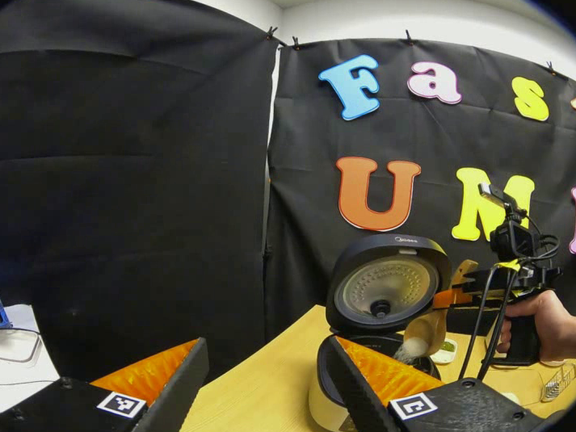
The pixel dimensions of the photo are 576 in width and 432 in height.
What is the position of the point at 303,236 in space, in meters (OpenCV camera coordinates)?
(0.062, 0.092, 1.030)

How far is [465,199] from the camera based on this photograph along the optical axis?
773 mm

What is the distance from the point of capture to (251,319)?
106.7cm

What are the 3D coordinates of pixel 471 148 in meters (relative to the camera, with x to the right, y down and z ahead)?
(0.684, -0.296, 0.755)

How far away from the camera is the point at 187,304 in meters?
0.80

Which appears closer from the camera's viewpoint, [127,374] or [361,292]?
[127,374]

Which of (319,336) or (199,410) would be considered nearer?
(199,410)

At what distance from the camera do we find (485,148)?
72.8cm

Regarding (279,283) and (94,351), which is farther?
(279,283)

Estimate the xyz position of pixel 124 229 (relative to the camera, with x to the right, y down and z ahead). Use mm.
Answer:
(-453, 37, 613)

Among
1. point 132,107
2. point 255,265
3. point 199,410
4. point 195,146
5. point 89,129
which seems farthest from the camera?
point 255,265

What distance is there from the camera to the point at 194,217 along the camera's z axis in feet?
2.62

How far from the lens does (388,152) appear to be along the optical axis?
2.953 feet

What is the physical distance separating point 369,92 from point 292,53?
1.488ft

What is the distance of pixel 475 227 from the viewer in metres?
0.76

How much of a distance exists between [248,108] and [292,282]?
0.83m

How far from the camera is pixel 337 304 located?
0.44m

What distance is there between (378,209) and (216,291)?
0.70 meters

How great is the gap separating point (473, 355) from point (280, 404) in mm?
580

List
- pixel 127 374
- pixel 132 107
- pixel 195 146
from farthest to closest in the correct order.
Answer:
pixel 195 146 → pixel 132 107 → pixel 127 374

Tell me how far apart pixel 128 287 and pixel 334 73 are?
120.2 cm

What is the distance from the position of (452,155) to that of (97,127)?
114.1 cm

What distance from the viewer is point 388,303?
0.44 metres
